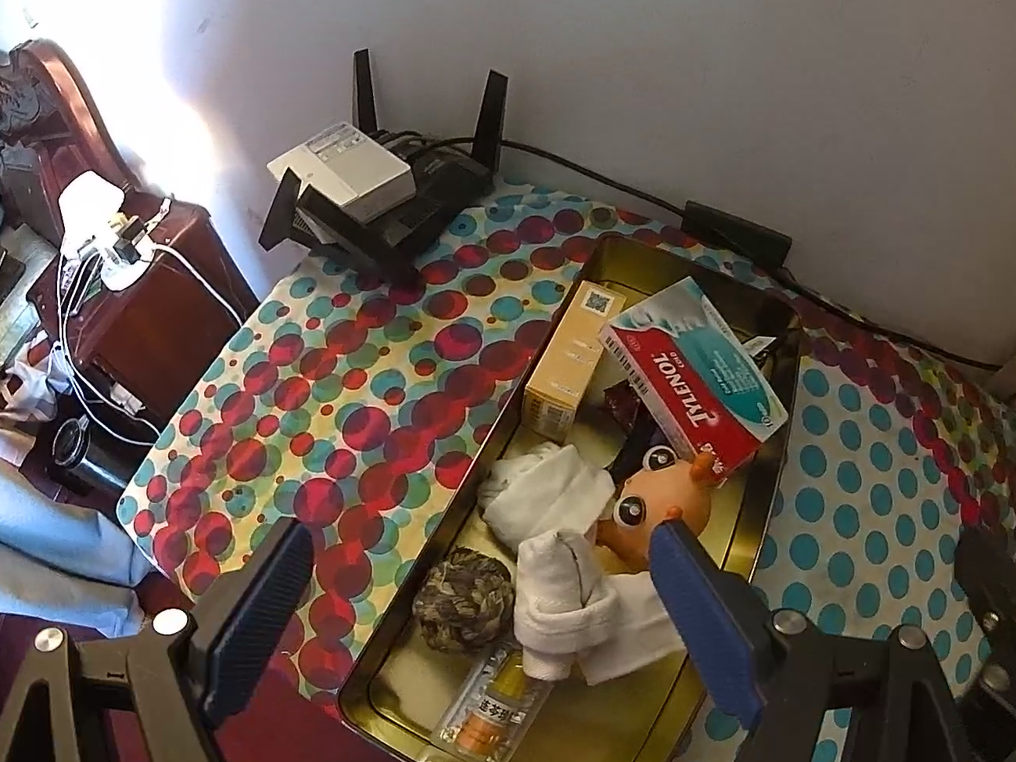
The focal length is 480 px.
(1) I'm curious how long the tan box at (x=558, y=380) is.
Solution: 97 millimetres
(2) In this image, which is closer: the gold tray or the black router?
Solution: the gold tray
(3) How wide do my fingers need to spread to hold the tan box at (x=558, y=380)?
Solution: 29 millimetres
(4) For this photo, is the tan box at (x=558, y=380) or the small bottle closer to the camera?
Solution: the small bottle
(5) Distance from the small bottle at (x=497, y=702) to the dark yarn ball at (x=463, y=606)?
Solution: 62 millimetres
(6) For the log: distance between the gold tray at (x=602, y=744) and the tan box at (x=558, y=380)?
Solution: 205 millimetres
